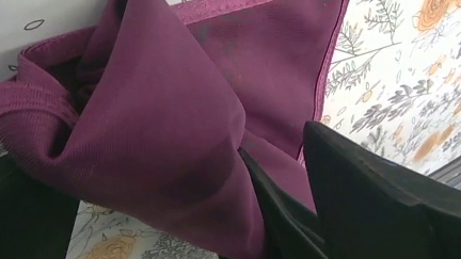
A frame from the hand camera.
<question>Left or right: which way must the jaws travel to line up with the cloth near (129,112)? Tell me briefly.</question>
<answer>Measured against the claw, the cloth near (129,112) lies left.</answer>
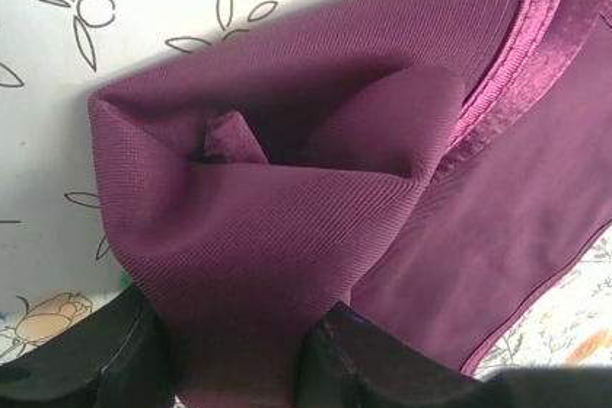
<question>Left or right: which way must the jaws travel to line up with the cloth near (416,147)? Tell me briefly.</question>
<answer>Measured against the claw, the cloth near (416,147) lies right.</answer>
